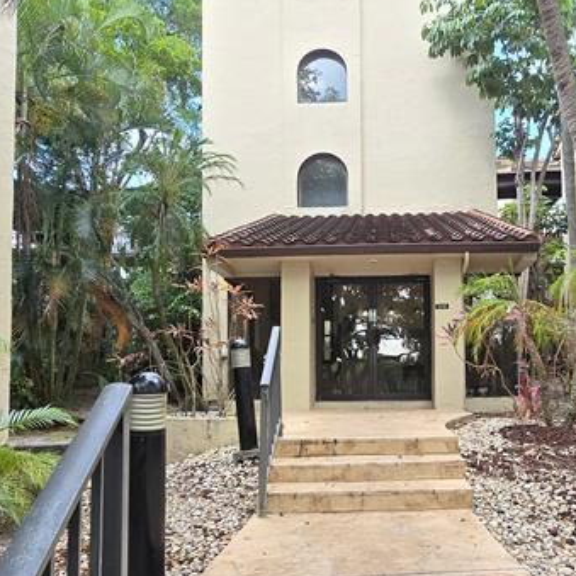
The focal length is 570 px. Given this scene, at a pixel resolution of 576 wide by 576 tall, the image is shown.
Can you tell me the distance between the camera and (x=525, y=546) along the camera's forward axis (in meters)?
3.66

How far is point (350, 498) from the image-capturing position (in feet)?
15.0

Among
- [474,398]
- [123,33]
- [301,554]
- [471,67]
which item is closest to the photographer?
[301,554]

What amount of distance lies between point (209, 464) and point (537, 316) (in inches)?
161

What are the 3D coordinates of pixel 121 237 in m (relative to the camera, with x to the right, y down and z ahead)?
(-3.49, -1.00, 13.34)

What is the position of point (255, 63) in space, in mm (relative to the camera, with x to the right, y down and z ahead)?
(-597, -4790, 13675)

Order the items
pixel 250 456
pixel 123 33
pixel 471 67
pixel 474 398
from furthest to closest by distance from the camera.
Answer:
pixel 123 33, pixel 471 67, pixel 474 398, pixel 250 456

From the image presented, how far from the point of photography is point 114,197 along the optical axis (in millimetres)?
12879

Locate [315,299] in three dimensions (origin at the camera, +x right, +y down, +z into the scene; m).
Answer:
(0.54, 0.26, 10.85)

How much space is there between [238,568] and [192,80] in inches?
702

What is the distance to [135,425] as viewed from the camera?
3095mm

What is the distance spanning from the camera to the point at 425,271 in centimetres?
1054

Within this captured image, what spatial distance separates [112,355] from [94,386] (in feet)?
4.69

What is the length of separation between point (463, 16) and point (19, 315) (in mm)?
10856

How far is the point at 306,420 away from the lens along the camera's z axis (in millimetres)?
7579

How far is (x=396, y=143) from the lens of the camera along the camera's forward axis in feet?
42.2

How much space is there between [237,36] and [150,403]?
12321mm

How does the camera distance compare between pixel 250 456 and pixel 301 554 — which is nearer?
pixel 301 554

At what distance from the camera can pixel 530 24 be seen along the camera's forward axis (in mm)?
12092

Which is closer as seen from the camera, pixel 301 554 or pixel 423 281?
pixel 301 554

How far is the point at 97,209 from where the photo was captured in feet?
41.6

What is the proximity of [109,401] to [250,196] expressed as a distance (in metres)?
11.6

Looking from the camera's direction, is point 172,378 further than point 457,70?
No
